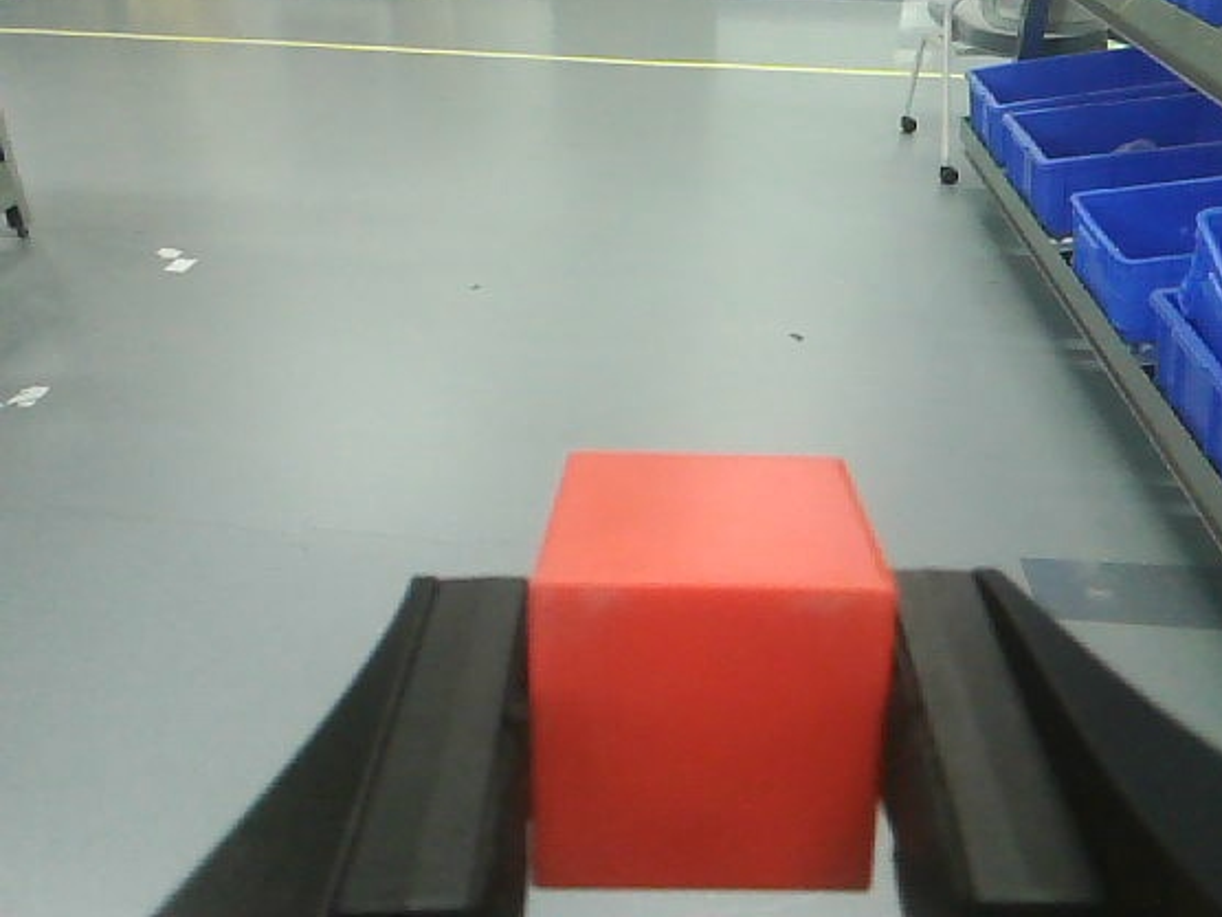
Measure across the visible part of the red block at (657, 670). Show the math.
Actual span ≈ 3.4 cm
Opposite edges: (529, 669), (888, 673)
Span in pixels = √((888 - 529)² + (673 - 669)²) = 359 px
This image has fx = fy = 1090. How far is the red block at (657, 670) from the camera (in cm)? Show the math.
Depth = focal length × actual span / span in pixels = 1090 × 3.4 / 359 = 10.3 cm
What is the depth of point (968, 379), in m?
2.052
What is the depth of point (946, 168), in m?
2.927
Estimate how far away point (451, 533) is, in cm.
163.5
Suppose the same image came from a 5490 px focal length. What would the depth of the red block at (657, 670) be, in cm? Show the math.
Depth = focal length × actual span / span in pixels = 5490 × 3.4 / 359 = 52.0 cm
